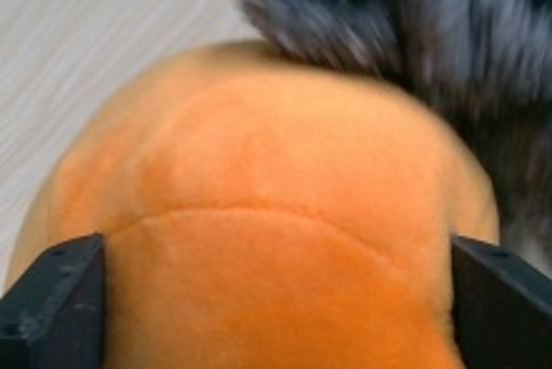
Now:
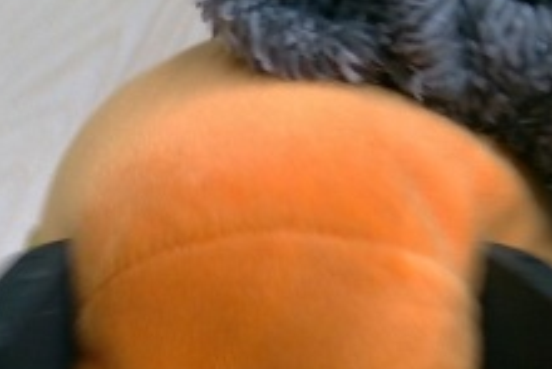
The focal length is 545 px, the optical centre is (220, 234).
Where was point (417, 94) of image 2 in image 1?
moved
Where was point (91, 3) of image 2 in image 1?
[155, 60]
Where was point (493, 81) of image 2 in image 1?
moved
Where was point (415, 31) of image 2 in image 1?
moved
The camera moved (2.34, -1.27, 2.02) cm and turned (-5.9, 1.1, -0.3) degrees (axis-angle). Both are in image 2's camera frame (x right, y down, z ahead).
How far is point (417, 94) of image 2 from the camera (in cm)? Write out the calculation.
Match in image 1: it moved, so can't triangulate
Depth by eye ≈ 9.9 cm
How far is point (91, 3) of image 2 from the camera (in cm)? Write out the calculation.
Match in image 1: (155, 60)
Lens distortion: small
With the camera's turn undone = (155, 60) rotated by (5.9, -1.1, 0.3) degrees = (143, -5)
Disparity in x = 143 - 91 = 52 px
Pixels from centre = 143 - 220 = -77 px
Depth = (focal length * move right - pixels from centre * move ahead) / disparity = (545 * 2.34 - (-77) * 2.02) / 52 = (1275.3 - (-155.54)) / 52 = 1430.84 / 52 = 27.5 cm
